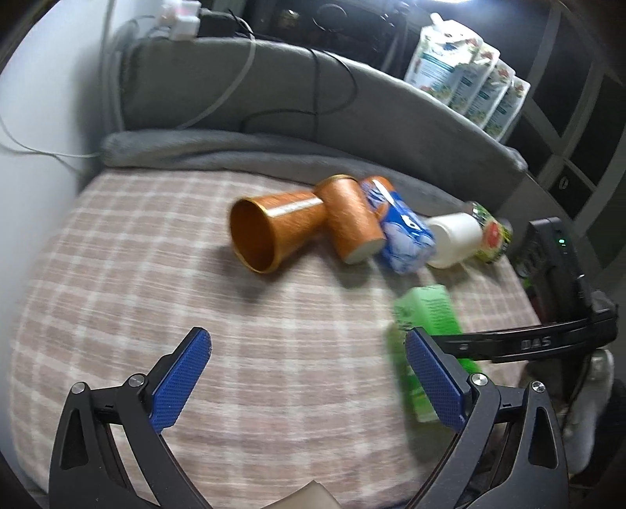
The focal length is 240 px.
I need the length of the orange cup at pixel <285, 230>. (Unit: cm) Roughly is fine.
Answer: 9 cm
Quick check: width of the orange cup at pixel <285, 230>, in cm? Roughly is fine.
Answer: 6 cm
dist the orange cup at pixel <285, 230> to the white cup at pixel <457, 234>, in cm? Roughly is fine.
Answer: 22 cm
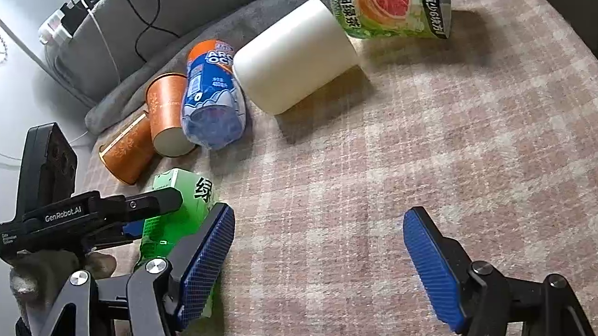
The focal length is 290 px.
Quick check: width of the white cup at pixel <305, 50>, in cm? Roughly is fine.
Answer: 9 cm
